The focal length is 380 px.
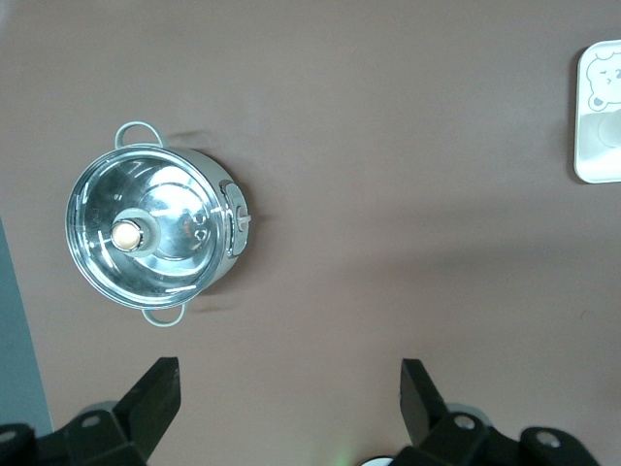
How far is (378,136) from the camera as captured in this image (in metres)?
0.640

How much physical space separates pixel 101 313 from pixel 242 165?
39.5 cm

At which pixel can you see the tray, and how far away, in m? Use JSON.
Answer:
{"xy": [597, 116], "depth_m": 0.614}

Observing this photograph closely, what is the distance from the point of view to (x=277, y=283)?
2.262 feet

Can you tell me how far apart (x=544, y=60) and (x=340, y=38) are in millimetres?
336

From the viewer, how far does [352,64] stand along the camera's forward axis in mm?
624

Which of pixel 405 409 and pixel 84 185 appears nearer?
pixel 405 409

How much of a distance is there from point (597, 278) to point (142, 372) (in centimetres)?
86.1

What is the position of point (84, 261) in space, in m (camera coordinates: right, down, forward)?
(-0.349, 0.037, 0.569)

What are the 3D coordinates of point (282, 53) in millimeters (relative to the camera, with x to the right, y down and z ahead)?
(-51, -307, 627)

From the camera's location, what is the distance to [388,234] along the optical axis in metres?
0.665

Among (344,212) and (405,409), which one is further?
(344,212)

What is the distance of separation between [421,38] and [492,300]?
1.531ft

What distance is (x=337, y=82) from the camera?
630mm

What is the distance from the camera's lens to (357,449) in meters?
0.733

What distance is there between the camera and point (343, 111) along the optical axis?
636 millimetres

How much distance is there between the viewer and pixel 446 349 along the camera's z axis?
2.270 feet

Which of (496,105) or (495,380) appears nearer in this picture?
(496,105)
